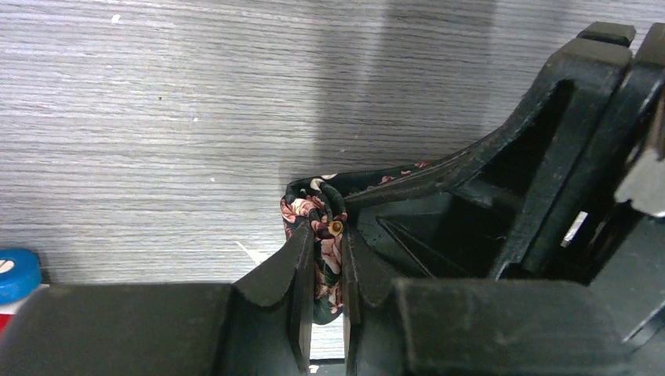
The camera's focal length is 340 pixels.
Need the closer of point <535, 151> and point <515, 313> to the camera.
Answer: point <515, 313>
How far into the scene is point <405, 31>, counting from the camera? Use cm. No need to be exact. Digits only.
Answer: 14
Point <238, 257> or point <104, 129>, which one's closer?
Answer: point <104, 129>
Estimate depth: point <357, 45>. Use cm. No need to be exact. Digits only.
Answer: 14
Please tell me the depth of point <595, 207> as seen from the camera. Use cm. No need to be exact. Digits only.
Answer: 7
